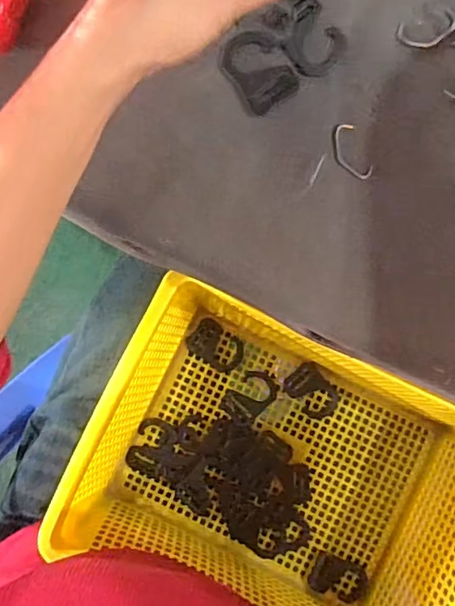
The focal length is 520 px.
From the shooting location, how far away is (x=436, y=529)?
0.444 m

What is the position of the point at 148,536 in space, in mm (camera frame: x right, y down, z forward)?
(-66, 193, 437)

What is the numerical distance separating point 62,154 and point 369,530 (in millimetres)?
418

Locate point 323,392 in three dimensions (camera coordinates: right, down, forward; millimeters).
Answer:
(87, 81, 483)

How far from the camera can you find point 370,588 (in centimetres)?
48.0

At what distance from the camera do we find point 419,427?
48.7 centimetres

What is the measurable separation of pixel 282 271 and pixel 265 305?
0.082 feet

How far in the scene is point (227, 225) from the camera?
34.0 cm

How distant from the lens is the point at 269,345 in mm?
483

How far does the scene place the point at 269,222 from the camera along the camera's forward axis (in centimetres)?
34.1

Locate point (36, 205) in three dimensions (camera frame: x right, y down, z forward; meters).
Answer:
(-0.095, -0.049, 0.256)

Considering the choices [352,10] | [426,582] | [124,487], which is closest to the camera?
[352,10]

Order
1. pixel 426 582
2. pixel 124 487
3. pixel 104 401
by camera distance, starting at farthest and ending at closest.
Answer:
pixel 124 487 → pixel 426 582 → pixel 104 401

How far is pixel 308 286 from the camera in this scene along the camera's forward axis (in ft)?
1.137

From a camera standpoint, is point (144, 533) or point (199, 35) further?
point (144, 533)

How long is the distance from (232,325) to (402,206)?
0.194m

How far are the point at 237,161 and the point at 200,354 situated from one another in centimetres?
20.4

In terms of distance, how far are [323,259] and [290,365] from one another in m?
0.163

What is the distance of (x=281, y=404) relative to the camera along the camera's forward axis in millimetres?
482

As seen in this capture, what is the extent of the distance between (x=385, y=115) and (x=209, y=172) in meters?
0.120

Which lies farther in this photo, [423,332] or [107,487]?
[107,487]

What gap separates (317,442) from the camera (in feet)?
1.582

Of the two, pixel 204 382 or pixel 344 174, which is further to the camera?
pixel 204 382
